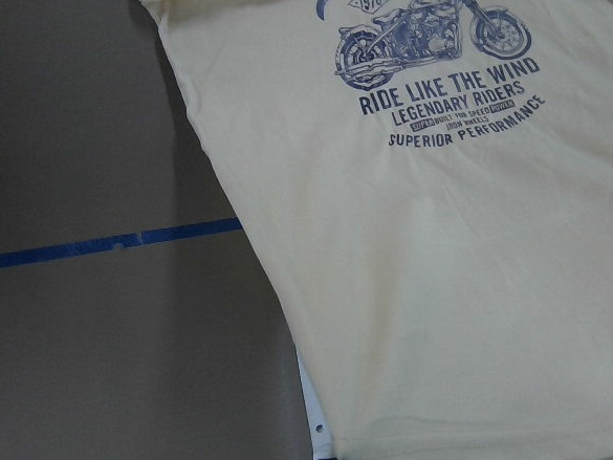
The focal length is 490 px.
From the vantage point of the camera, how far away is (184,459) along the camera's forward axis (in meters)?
0.36

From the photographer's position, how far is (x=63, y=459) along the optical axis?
0.34m

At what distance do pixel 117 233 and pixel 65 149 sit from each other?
71 millimetres

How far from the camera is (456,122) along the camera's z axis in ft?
1.34

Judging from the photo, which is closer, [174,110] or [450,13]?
[174,110]

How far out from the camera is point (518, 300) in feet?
1.23

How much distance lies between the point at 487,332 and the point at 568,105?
215 mm

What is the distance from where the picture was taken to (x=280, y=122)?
0.37 metres

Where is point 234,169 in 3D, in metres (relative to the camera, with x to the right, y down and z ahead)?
(-0.053, -0.045, 0.359)

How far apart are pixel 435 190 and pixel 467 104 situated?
0.08m

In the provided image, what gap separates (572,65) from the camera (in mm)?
436

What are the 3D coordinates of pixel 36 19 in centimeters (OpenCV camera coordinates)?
(-19.2, -15.0, 34.4)

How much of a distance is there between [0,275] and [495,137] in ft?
1.29

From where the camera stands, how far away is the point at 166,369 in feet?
1.18

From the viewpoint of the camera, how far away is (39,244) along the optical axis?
1.167 ft

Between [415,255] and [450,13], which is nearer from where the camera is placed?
[415,255]

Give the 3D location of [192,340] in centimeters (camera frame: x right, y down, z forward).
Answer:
(-8.5, 8.2, 36.3)

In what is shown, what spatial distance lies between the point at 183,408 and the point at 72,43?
0.915 feet

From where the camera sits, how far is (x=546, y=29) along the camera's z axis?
437 millimetres

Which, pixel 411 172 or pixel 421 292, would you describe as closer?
pixel 421 292

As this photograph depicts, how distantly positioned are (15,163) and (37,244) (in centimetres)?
6.0
